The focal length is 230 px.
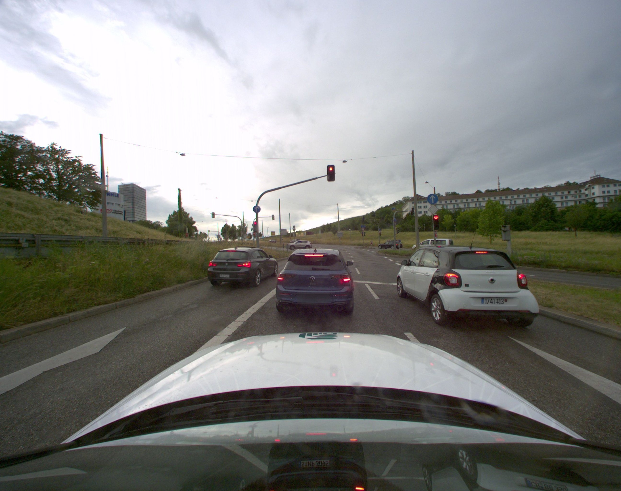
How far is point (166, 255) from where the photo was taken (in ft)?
30.2

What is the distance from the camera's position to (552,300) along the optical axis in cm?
585

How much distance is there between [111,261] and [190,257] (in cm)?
341

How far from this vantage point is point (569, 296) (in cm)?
631

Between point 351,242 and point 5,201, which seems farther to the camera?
point 351,242

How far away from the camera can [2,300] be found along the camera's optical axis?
13.3 ft

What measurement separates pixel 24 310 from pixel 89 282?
158 cm

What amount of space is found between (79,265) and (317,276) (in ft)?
20.5

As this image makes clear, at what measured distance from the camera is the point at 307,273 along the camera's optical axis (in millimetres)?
4812

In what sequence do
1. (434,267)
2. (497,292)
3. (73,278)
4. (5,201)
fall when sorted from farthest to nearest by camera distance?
(5,201) → (73,278) → (434,267) → (497,292)

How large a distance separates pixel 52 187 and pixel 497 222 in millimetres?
69593

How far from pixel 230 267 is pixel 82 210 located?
38.2m

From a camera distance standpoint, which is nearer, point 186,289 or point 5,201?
point 186,289

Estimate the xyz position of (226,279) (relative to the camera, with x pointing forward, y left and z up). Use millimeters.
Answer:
(8012, 3049, -1195)

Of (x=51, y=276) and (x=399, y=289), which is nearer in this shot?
(x=51, y=276)

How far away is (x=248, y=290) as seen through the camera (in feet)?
25.7

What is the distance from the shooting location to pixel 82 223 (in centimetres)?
2591

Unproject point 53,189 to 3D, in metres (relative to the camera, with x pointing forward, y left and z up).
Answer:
(38.58, 43.33, 8.86)

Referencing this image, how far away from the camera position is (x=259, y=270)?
8.86 metres

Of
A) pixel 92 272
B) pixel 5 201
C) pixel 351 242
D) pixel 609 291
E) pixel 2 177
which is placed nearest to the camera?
pixel 92 272

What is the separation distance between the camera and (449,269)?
4.35 m

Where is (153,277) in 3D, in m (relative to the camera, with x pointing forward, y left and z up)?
(7.77, 5.39, -1.09)

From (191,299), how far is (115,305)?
168cm
